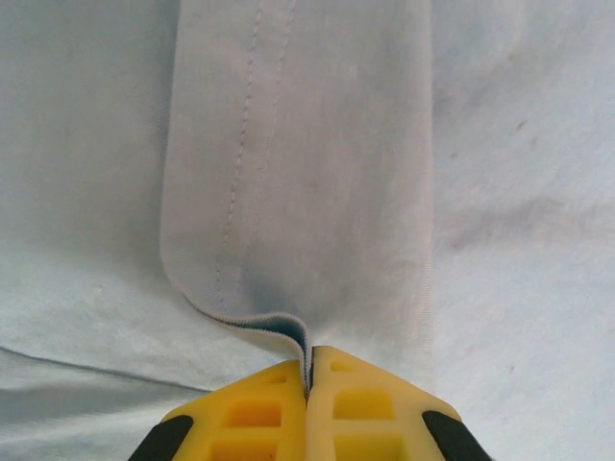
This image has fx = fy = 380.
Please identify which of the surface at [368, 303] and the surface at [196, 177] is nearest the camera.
The surface at [196, 177]
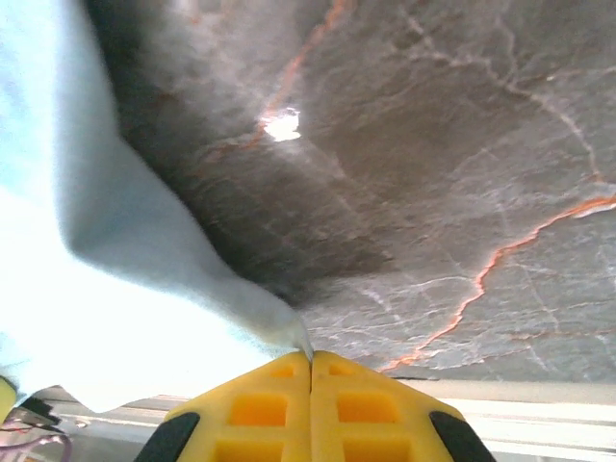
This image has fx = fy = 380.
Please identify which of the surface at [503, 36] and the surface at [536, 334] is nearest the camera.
The surface at [503, 36]
